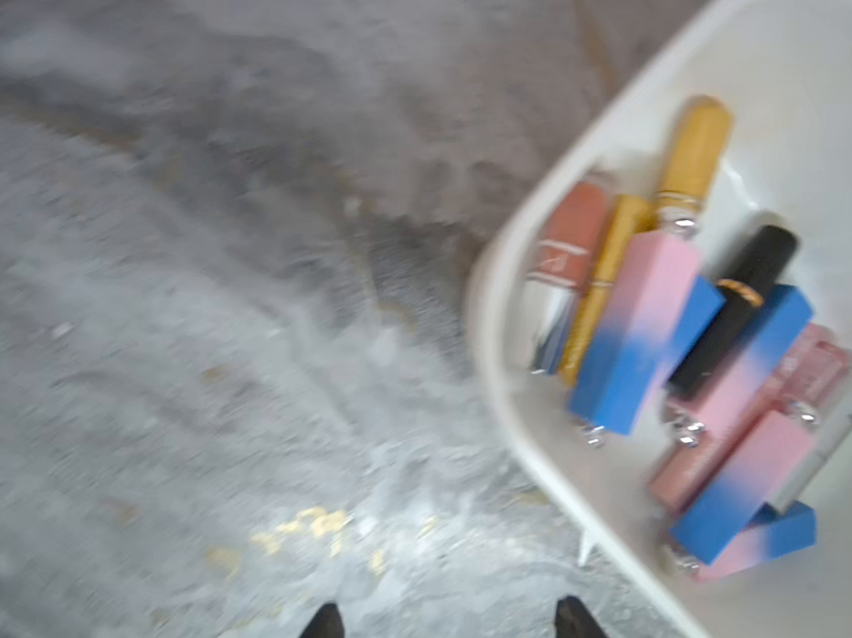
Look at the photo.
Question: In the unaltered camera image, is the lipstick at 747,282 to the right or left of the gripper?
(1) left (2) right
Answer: 2

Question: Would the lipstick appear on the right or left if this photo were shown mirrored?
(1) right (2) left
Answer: 2

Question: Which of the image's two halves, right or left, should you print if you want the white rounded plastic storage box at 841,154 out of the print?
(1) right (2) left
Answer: 2

